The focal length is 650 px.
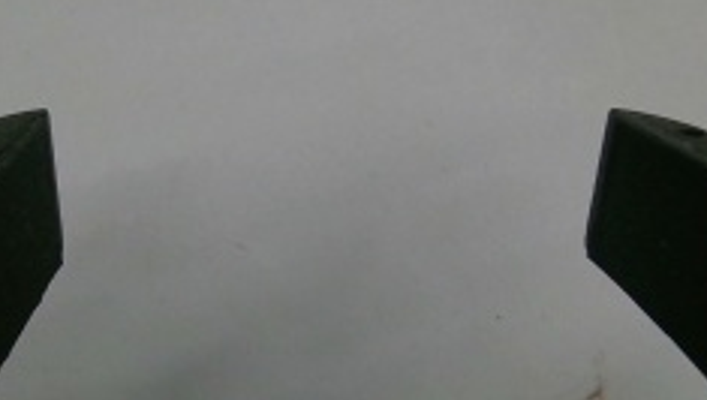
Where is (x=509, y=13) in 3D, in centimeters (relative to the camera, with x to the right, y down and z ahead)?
(4.4, -5.3, 18.6)

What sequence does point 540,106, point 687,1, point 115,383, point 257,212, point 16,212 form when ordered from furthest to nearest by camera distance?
point 687,1 → point 540,106 → point 257,212 → point 115,383 → point 16,212

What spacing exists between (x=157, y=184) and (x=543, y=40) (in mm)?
112

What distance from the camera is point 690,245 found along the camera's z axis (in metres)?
0.087

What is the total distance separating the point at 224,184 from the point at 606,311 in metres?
0.085

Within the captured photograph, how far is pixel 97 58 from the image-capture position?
5.99 inches

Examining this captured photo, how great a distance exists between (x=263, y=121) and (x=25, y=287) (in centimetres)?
7.6

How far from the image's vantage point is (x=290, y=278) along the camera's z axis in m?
0.135

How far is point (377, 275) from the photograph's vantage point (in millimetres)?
139

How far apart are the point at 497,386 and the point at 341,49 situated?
8.8 cm

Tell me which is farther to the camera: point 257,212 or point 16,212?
point 257,212

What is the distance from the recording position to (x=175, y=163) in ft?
0.467

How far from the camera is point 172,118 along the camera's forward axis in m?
0.148

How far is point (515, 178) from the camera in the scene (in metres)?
0.158

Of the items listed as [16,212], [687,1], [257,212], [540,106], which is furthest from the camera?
[687,1]

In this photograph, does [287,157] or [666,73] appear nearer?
[287,157]

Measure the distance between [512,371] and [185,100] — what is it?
0.092 meters

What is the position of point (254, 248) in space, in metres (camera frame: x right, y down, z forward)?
(-0.021, 0.010, 0.136)

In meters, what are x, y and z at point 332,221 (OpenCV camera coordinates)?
(-0.005, 0.004, 0.143)

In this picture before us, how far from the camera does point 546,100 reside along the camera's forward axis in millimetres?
172

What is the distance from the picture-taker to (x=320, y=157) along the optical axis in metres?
0.150

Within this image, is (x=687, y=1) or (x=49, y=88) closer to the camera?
(x=49, y=88)

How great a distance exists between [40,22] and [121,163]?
0.158 ft
